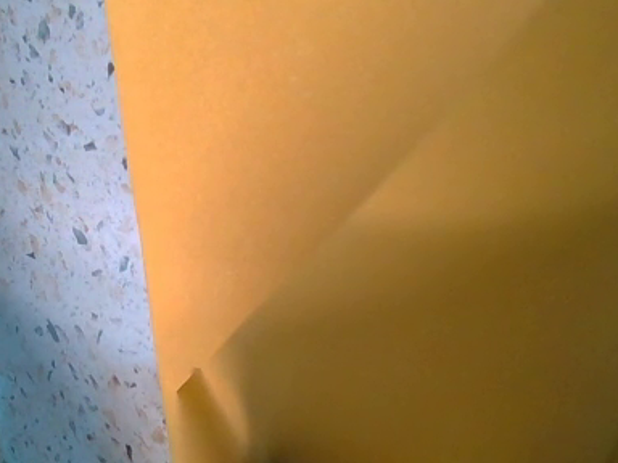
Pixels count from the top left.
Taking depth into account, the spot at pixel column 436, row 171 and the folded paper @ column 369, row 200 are 0.8 centimetres apart.
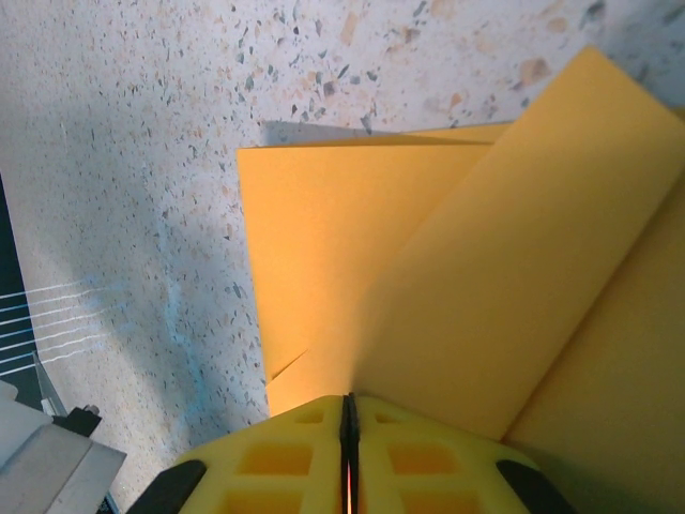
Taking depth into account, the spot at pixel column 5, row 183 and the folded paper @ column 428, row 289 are 56.9 centimetres apart.
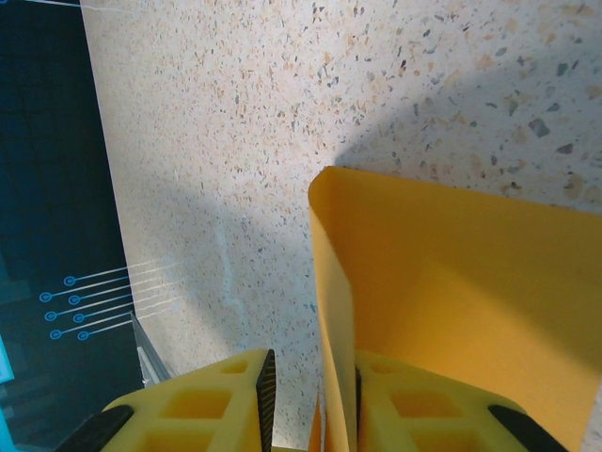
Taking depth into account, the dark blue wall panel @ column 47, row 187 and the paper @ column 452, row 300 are 65.9 centimetres apart.
